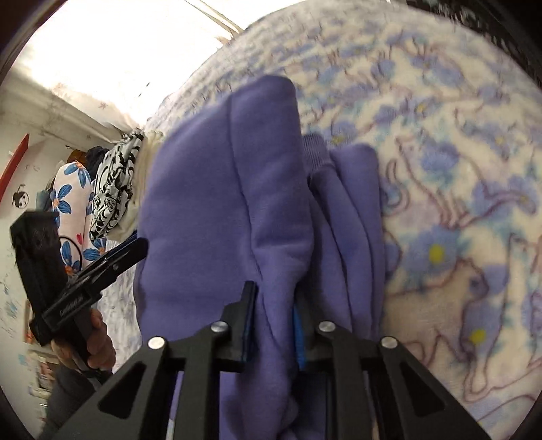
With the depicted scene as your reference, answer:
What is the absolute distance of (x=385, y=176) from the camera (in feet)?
0.531

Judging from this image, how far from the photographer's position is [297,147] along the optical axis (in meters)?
0.117

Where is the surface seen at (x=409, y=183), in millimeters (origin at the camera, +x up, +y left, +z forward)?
(42, -117, 145)

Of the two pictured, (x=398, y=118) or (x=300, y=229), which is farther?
(x=398, y=118)

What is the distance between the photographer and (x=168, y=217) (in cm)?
14.8

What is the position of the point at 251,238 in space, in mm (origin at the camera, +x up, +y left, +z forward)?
(-3, 12, 126)

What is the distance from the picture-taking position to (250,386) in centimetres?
8.0

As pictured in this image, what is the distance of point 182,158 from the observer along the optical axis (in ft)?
0.471

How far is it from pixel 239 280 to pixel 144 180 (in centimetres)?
47.3

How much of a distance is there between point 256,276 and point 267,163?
0.067 meters

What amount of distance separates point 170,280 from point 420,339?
0.619ft

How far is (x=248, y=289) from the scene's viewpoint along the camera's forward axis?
0.350 feet

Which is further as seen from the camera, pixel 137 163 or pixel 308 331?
pixel 137 163

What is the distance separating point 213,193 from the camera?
137 mm

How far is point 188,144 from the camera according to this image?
14.3 centimetres

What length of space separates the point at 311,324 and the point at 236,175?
10.1 centimetres

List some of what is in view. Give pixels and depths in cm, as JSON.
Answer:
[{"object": "sweatshirt", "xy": [230, 190], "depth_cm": 13.4}]
